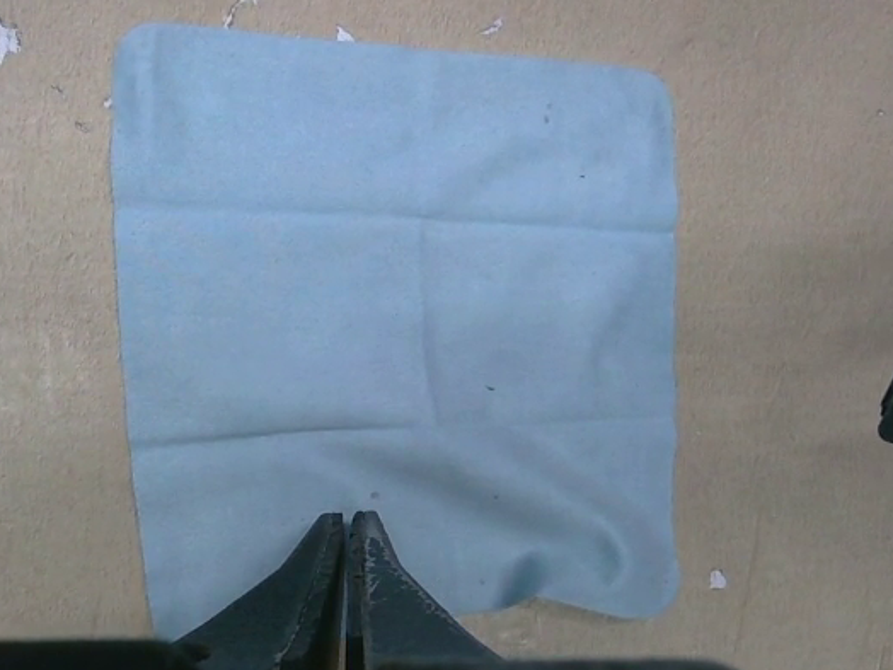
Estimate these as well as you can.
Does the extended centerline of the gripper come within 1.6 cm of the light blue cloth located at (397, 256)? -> No
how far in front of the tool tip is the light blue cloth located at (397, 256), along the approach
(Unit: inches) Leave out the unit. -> 2.0
